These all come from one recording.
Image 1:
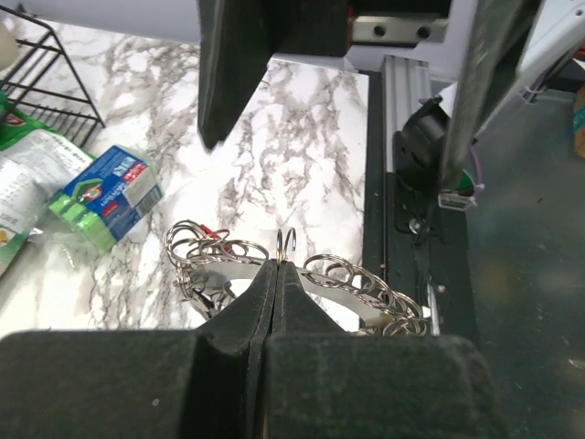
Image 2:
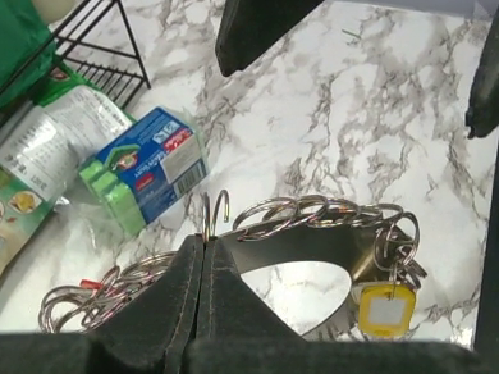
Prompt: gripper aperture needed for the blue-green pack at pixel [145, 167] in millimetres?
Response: 118

